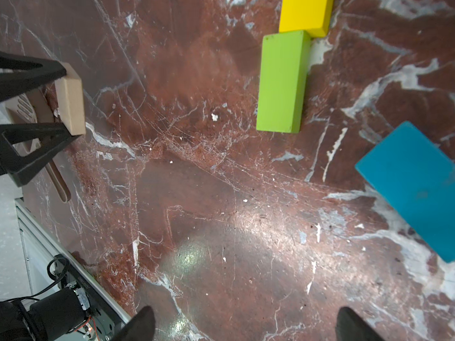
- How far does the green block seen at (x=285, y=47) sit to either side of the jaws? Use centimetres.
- Right by 2.2 cm
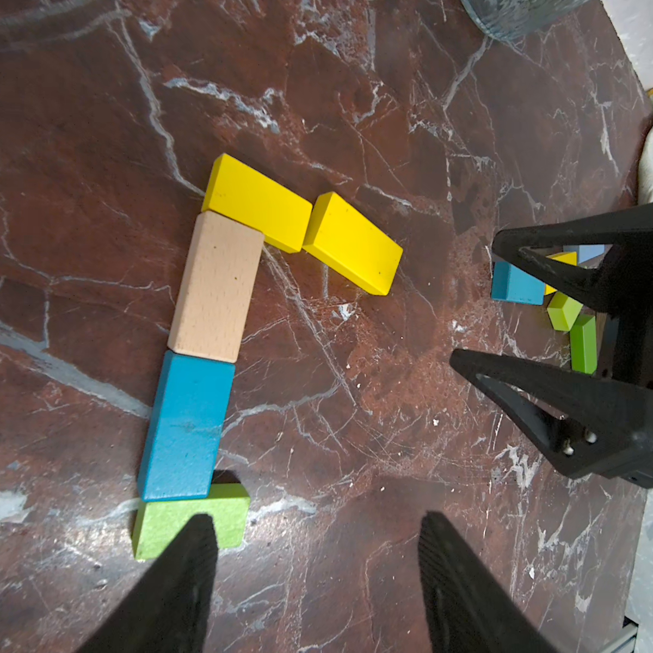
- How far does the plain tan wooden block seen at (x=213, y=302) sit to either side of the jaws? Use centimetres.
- Left by 4.7 cm
